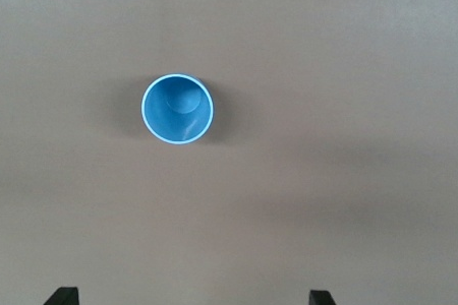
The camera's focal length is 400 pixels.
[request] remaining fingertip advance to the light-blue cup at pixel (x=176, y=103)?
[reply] 38 centimetres
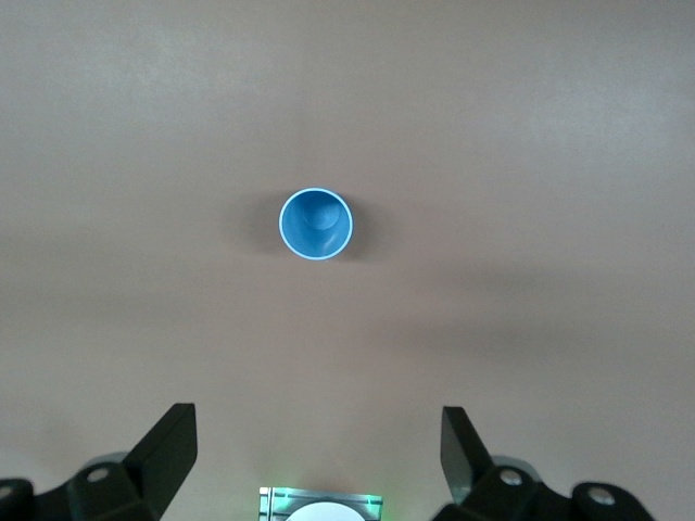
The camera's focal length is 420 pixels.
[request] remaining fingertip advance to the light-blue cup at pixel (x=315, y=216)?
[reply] 40 centimetres
